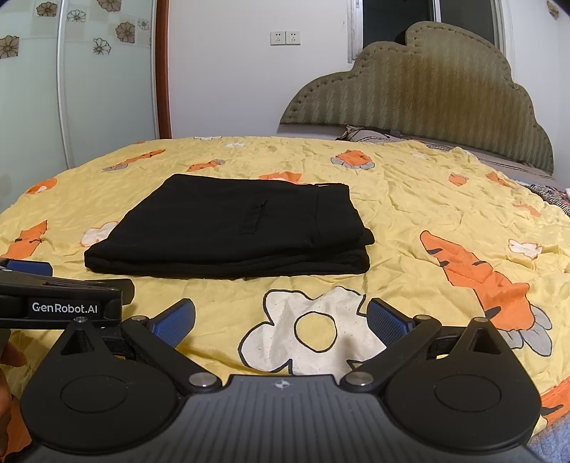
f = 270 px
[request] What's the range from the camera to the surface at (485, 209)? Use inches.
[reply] About 14.5 in from the camera.
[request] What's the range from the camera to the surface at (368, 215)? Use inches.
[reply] About 13.2 in from the camera.
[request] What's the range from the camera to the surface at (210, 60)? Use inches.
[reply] About 49.6 in from the camera.
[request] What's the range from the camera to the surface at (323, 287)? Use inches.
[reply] About 8.5 in from the camera.
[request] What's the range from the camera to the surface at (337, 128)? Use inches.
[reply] About 55.0 in from the camera.
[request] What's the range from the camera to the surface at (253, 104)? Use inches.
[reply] About 54.7 in from the camera.
